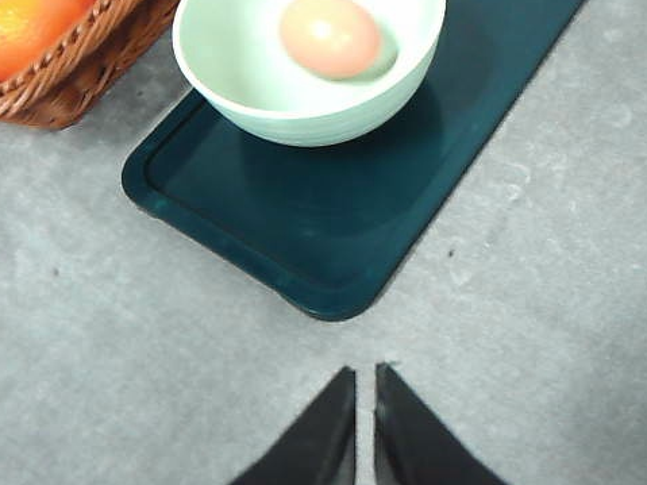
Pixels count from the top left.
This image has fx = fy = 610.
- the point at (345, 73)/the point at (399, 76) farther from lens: the point at (345, 73)
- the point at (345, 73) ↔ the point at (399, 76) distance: 0.064 meters
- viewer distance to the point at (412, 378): 0.272 meters
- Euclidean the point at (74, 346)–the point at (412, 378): 0.166 meters
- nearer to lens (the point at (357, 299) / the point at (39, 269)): the point at (357, 299)
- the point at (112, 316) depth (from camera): 0.314 meters
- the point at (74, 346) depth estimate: 0.310 meters
